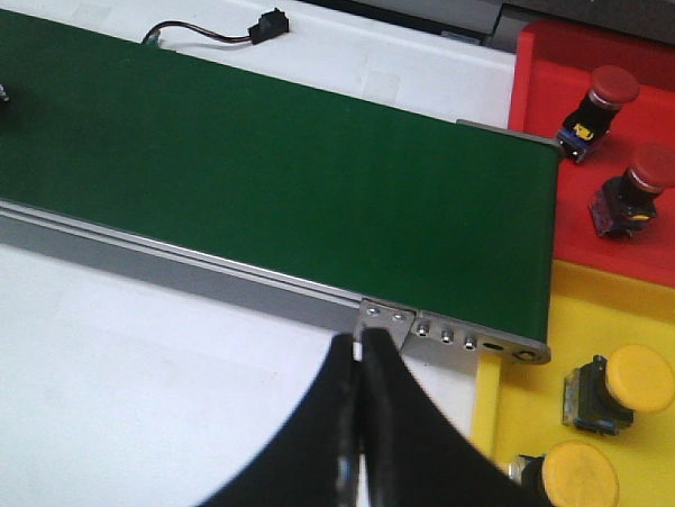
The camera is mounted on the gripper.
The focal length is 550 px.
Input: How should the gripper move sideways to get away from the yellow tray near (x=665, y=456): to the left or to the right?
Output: left
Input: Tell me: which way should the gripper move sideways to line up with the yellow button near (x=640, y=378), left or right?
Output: right
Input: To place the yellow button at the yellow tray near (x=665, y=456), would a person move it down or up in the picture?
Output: down
